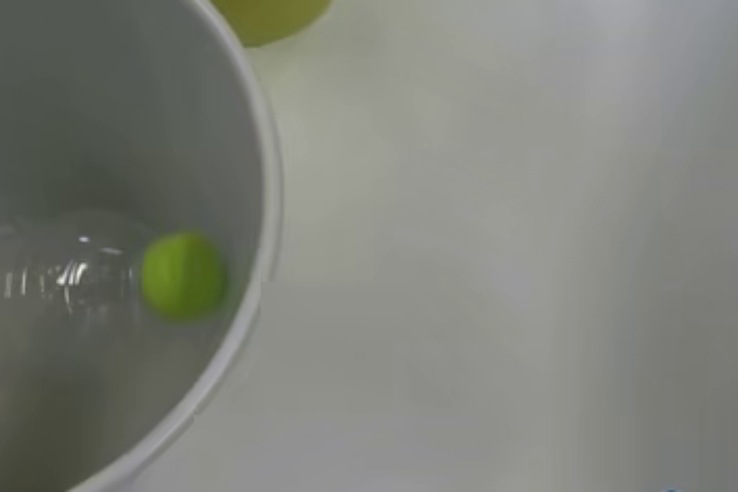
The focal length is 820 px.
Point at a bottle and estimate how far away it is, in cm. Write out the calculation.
Position in the image: (11, 297)
Edges: (28, 223), (51, 361)
Size in the image = sqrt((51 - 28)^2 + (361 - 223)^2) = 140 px
Actual size: about 7.9 cm
Distance from the camera = focal length * actual size / size in the image = 820 * 7.9 / 140 = 46.3 cm
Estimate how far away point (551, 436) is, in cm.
48.5
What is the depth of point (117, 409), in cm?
43.6
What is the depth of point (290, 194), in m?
0.497
